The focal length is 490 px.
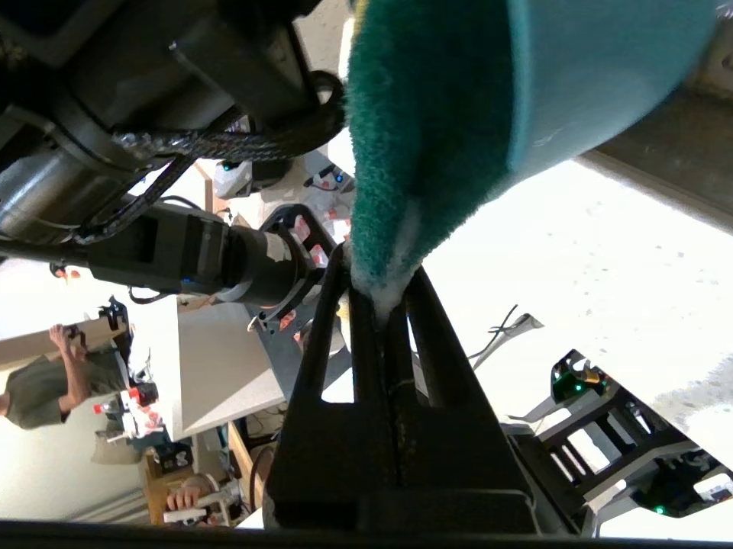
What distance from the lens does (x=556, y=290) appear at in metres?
0.295

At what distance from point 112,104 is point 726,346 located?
270 mm

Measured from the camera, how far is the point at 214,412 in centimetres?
164.6

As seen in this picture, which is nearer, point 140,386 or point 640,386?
point 640,386

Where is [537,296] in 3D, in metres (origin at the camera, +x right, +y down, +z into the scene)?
(0.103, 0.013, 0.306)

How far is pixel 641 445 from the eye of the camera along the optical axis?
874 millimetres

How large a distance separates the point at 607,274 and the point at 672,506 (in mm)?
902

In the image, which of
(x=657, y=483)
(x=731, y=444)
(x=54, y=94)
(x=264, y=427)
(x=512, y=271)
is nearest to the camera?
(x=54, y=94)

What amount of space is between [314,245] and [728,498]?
85.2 centimetres

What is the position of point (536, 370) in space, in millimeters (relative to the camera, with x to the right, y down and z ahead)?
(363, 205, 1083)

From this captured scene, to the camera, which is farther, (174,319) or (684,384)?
(174,319)

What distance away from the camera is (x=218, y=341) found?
1.622m

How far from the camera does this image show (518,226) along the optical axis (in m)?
0.306

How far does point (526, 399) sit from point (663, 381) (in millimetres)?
913

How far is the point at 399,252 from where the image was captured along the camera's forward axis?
0.100 metres

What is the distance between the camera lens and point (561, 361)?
103.0 cm

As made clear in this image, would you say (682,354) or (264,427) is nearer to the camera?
(682,354)

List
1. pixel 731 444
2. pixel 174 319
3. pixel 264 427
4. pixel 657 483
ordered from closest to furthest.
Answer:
pixel 731 444, pixel 657 483, pixel 174 319, pixel 264 427

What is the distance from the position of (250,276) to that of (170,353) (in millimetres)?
1131

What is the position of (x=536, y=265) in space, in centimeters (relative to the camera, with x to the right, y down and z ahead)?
(10.1, -0.5, 30.2)

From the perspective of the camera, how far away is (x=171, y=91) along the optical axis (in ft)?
0.507

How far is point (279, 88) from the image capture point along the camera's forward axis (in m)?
0.152

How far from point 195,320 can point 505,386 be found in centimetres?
94.1
